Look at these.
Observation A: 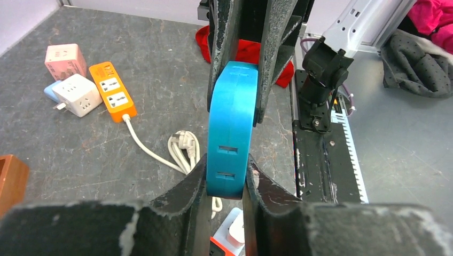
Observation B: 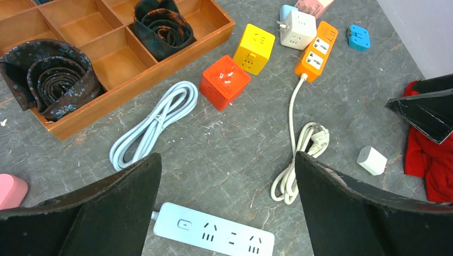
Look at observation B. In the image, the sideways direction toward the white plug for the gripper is right.
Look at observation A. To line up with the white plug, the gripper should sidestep left.
